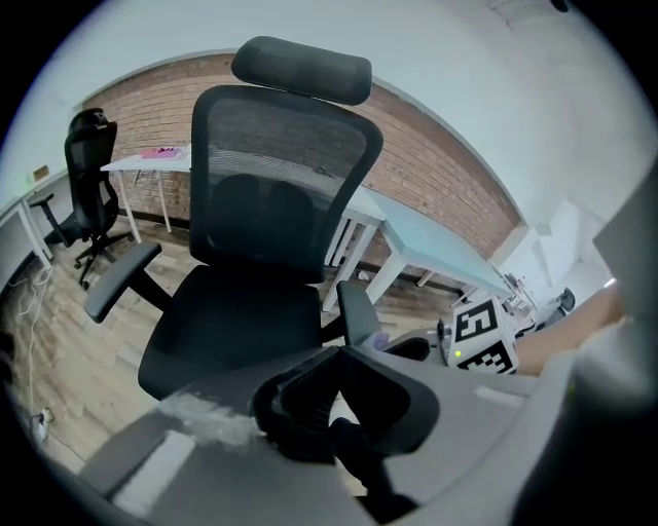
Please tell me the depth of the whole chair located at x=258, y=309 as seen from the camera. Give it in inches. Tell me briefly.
That's 17.3 inches.
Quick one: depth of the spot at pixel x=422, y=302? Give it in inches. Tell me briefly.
Approximately 60.5 inches.
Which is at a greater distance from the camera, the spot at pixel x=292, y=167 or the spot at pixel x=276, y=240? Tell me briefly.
I think the spot at pixel x=276, y=240.
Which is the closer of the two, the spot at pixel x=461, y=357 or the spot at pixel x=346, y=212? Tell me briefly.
The closer one is the spot at pixel x=461, y=357.
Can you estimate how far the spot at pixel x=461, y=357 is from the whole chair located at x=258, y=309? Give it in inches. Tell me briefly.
It comes to 19.1 inches.
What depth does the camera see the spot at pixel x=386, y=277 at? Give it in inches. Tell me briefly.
It's roughly 22.8 inches from the lens.
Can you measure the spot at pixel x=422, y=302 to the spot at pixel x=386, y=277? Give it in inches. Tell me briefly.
approx 49.4 inches
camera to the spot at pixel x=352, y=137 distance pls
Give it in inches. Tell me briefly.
About 12.5 inches from the camera.
